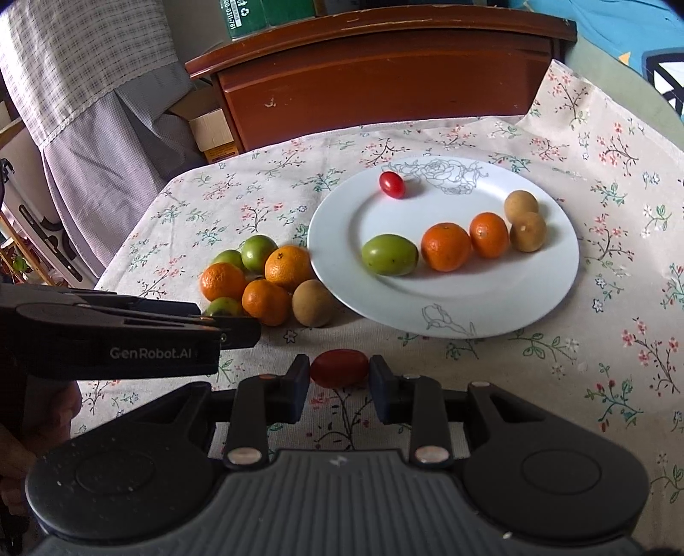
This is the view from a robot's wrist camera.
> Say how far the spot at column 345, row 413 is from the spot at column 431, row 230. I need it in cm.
roughly 12.3 centimetres
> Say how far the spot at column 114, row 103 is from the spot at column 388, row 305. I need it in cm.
roughly 59.3 centimetres
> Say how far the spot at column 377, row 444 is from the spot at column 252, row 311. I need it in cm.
roughly 10.8 centimetres
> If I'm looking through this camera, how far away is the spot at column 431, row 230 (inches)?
About 7.7 inches.
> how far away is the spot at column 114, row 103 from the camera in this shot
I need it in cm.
I'd say 39.8 centimetres.
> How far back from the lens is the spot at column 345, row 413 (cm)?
Around 15.7 centimetres.
